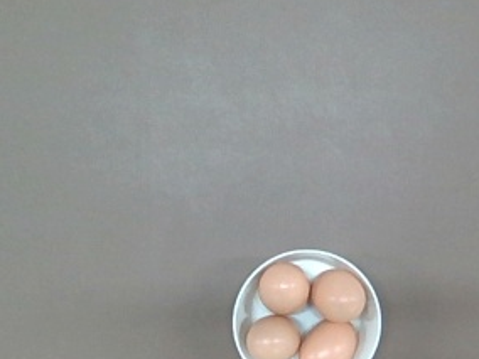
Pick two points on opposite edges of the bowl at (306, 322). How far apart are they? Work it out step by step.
True size ≈ 12.2 cm
Edge pixels: (233, 322), (382, 322)
Size in the image = 382 - 233 = 149 px
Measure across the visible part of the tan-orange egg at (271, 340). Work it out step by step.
True size ≈ 4.4 cm
Edge pixels: (247, 340), (301, 340)
Size in the image = 301 - 247 = 54 px
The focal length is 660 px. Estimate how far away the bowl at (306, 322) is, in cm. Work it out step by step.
Depth = focal length × true size / size in the image = 660 × 12.2 / 149 = 54.0 cm
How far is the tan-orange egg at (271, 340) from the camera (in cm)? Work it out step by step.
Depth = focal length × true size / size in the image = 660 × 4.4 / 54 = 53.8 cm
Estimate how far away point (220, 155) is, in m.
0.557
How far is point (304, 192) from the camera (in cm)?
56.2
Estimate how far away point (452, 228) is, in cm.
56.7
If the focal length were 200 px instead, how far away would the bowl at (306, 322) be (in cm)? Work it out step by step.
Depth = focal length × true size / size in the image = 200 × 12.2 / 149 = 16.4 cm
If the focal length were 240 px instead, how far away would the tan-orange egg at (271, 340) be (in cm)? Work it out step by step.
Depth = focal length × true size / size in the image = 240 × 4.4 / 54 = 19.6 cm
